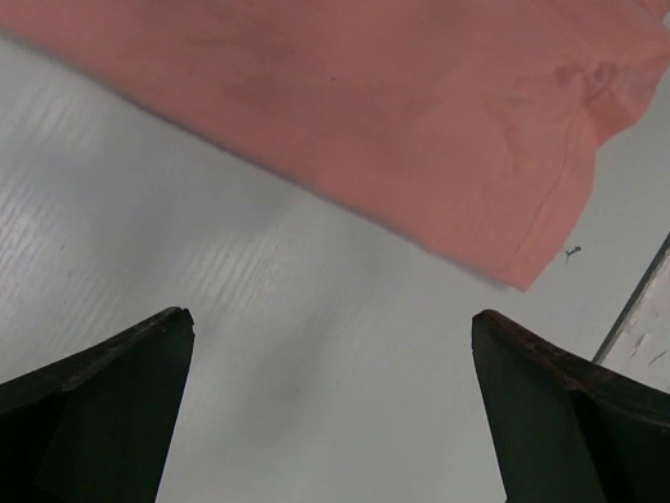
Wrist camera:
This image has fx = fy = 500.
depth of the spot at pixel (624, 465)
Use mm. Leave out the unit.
66
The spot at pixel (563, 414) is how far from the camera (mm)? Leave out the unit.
86
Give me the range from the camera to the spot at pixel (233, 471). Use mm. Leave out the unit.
247
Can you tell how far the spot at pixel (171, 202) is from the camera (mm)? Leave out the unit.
204
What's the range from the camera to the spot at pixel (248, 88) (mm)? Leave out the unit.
202
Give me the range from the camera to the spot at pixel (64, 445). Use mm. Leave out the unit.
86
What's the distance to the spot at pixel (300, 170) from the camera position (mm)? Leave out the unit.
220
